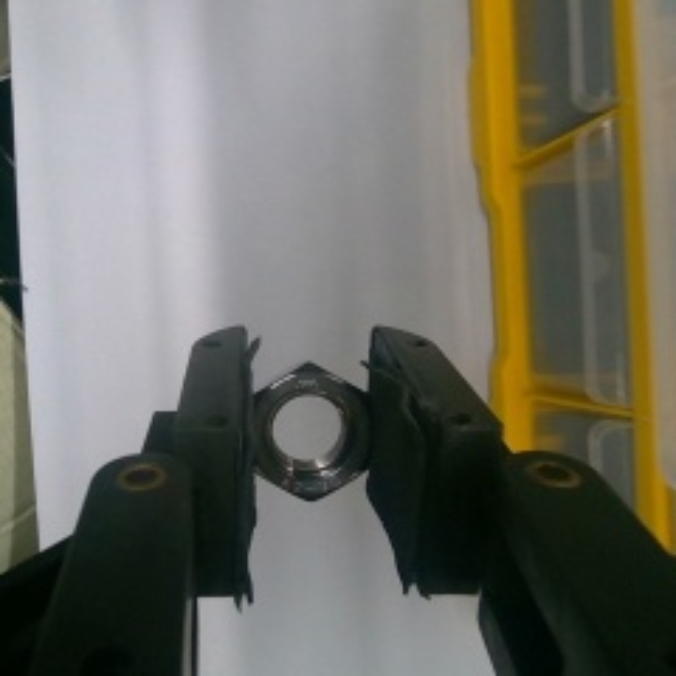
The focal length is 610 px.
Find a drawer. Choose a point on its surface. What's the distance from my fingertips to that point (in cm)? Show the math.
Where the fingertips would meet: pixel (303, 373), depth ~ 11.2 cm
Drawer: pixel (573, 184), depth ~ 27.9 cm
Forward = object depth - fingertip depth = 27.9 - 11.2 = 16.7 cm
Right of the fingertips ~ 13.7 cm
Down from the fingertips ~ -7.7 cm
Straight-line distance = sqrt(forward**2 + right**2 + down**2) = sqrt(16.7**2 + 13.7**2 + (-7.7)**2) = 22.9 cm
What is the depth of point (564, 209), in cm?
28.7
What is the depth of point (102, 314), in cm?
32.2
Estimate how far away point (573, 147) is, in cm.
27.6
